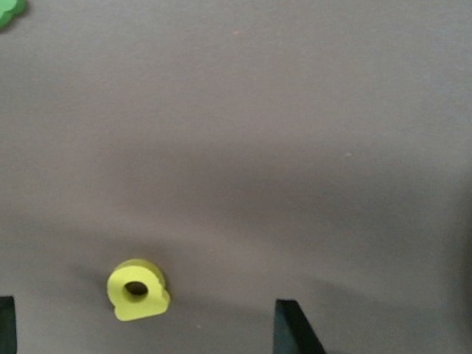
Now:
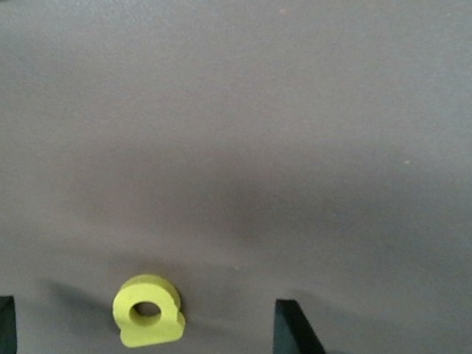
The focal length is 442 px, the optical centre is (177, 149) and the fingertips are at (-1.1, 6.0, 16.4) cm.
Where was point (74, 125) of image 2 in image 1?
[68, 135]
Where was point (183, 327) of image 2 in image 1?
[168, 302]
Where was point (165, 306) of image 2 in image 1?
[151, 285]
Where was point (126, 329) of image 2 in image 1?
[119, 305]
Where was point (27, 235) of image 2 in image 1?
[32, 227]
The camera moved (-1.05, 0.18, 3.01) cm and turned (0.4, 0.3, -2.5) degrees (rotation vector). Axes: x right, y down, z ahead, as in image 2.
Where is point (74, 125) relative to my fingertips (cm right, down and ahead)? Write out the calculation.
Same point in image 1: (68, 135)
Lens distortion: small
With the camera's turn undone = (68, 135) rotated by (-0.4, -0.3, 2.5) degrees = (66, 133)
Shift in x = 66 − 74 = -8 px, too small to triangulate
Depth ≈ 15.9 cm
Right of the camera = (x − centre x) × depth / focal length = (74 − 177) × 15.9 / 442 = -3.7 cm
Down from the camera = (y − centre y) × depth / focal length = (125 − 149) × 15.9 / 442 = -0.9 cm
Offset = (right, down, depth) − fingertips = (-3.7, -0.9, 15.9) − (-1.1, 6.0, 16.4) = (-2.6, -6.9, -0.5) cm
Between the fingers? no
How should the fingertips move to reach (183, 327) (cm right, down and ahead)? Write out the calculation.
Same point in image 1: (168, 302)
Lens distortion: small
With the camera's turn undone = (168, 302) rotated by (-0.4, -0.3, 2.5) degrees = (159, 305)
Shift in x = 159 − 183 = -24 px
Pixels from centre = 159 − 177 = -18 px
Depth = (focal length × move right − pixels from centre × move ahead) / shift = (442 × (-1.05) − (-18) × 3.01) / (-24) = (-464.1 − (-54.18)) / (-24) = -409.92 / (-24) = 17.1 cm
Right of the camera = (x − centre x) × depth / focal length = (183 − 177) × 17.1 / 442 = 0.2 cm
Down from the camera = (y − centre y) × depth / focal length = (327 − 149) × 17.1 / 442 = 6.9 cm
Offset = (right, down, depth) − fingertips = (0.2, 6.9, 17.1) − (-1.1, 6.0, 16.4) = (1.3, 0.9, 0.7) cm
Between the fingers? maybe
